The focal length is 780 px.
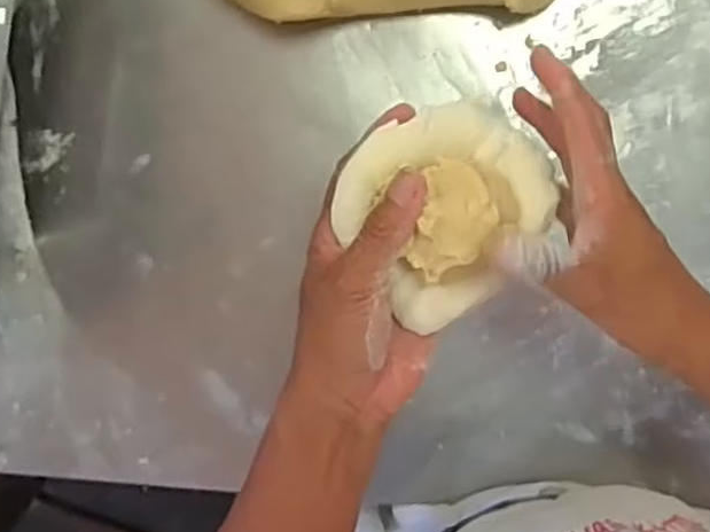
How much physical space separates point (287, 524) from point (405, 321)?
0.115 meters

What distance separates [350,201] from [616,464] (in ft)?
1.088

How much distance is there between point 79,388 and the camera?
2.066ft

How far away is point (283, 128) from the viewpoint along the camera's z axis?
590mm

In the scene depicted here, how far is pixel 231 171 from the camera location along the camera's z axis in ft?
1.965

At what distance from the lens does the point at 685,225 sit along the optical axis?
1.852ft

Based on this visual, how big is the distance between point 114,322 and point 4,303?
0.075 m

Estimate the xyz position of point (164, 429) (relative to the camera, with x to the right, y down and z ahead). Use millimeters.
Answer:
(-133, 117, 626)

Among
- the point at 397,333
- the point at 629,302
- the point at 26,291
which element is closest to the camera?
the point at 629,302

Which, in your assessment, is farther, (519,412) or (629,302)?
(519,412)

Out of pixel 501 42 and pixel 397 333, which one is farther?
pixel 501 42

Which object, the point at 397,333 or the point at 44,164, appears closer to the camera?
the point at 397,333

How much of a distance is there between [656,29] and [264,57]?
294 millimetres

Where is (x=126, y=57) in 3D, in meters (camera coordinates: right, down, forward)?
(-0.159, -0.151, 0.593)

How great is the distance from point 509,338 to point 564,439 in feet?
0.308

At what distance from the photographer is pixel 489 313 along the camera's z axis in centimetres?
58.2

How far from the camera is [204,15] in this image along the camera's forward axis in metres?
0.578

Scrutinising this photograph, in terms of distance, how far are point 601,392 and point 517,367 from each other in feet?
0.223

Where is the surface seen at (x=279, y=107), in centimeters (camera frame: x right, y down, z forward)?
(-5.2, -11.7, 58.7)

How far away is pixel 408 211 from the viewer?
39.6cm

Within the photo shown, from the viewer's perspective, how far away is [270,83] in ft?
1.914

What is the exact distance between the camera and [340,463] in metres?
0.427

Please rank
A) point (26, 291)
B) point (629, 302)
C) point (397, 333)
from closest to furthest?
point (629, 302) < point (397, 333) < point (26, 291)
